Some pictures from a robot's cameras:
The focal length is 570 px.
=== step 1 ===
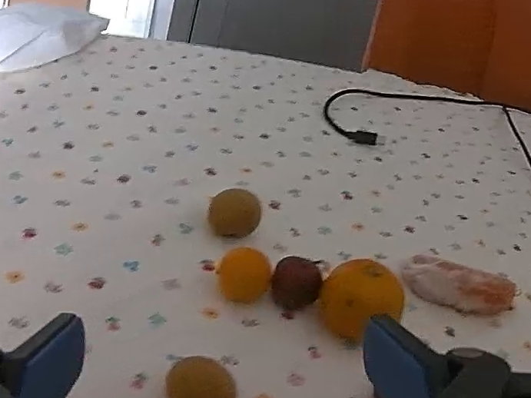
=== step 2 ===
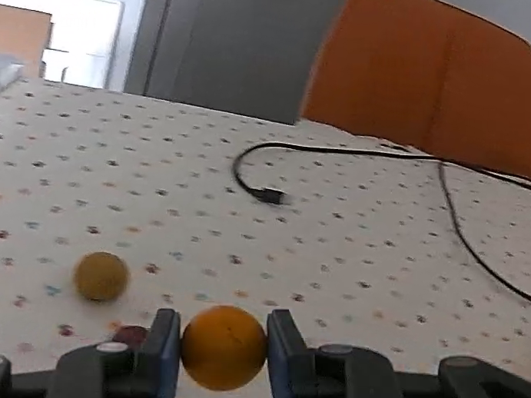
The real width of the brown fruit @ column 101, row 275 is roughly 30 mm.
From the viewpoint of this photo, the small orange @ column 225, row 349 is 131 mm away.
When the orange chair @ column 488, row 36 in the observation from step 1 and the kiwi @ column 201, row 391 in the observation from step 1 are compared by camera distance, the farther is the orange chair.
